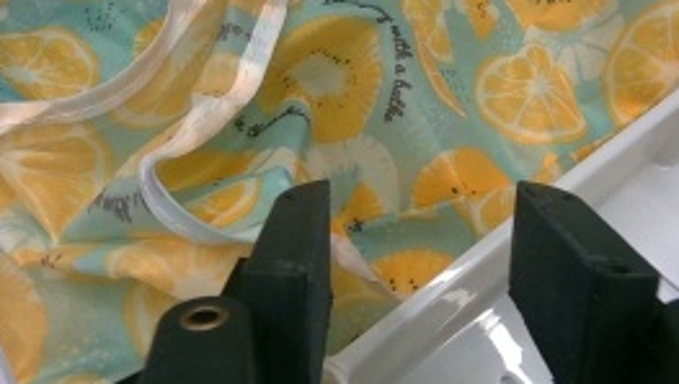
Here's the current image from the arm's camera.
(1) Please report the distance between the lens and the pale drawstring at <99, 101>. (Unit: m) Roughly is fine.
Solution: approximately 0.15 meters
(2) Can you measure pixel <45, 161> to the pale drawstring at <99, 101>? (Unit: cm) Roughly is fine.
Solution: approximately 2 centimeters
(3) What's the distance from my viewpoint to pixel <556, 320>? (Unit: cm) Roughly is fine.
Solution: approximately 8 centimeters
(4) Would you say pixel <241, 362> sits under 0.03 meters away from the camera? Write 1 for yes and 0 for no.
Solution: 0
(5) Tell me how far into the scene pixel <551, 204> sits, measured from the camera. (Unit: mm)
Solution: approximately 90 millimeters
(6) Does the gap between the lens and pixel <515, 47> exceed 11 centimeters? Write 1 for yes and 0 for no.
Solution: 1
